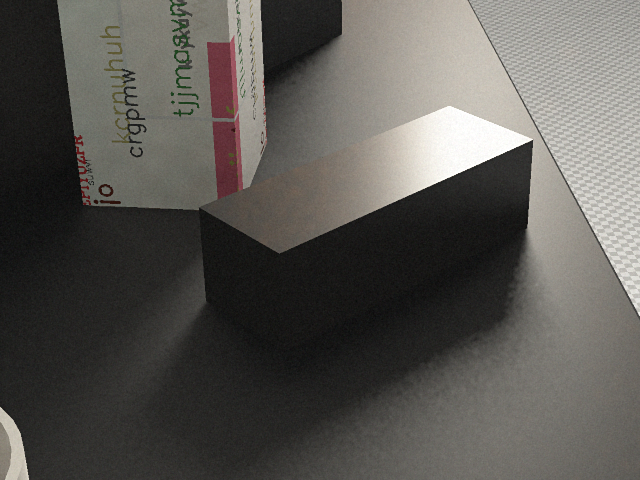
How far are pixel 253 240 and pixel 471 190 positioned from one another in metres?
0.10

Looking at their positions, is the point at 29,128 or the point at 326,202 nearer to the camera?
the point at 326,202

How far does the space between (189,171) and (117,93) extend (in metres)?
0.05

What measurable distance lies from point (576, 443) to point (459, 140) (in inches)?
6.28

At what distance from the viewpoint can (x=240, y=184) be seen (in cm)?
58.7

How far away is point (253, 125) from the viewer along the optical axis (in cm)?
61.3

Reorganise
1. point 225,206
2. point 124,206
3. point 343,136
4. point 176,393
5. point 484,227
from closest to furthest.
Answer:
point 176,393
point 225,206
point 484,227
point 124,206
point 343,136

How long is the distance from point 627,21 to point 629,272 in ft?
3.63

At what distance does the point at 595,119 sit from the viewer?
2.45 m

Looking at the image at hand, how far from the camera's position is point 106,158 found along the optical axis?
0.58m

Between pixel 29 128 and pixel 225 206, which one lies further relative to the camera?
pixel 29 128

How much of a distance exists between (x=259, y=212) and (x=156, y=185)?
104 millimetres

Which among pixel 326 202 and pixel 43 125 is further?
pixel 43 125

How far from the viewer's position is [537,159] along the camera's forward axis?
2.070ft

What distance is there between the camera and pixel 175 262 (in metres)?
0.55

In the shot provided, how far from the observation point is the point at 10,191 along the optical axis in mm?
612

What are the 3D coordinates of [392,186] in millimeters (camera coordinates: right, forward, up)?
(29, 516, 21)

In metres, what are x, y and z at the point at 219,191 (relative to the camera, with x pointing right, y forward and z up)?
(-0.045, 0.585, 0.022)

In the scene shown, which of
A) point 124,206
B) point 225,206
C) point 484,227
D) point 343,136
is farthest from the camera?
point 343,136

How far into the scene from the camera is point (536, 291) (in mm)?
526

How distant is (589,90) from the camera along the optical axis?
2.57 m

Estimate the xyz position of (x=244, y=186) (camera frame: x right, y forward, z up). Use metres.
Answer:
(-0.035, 0.597, 0.025)
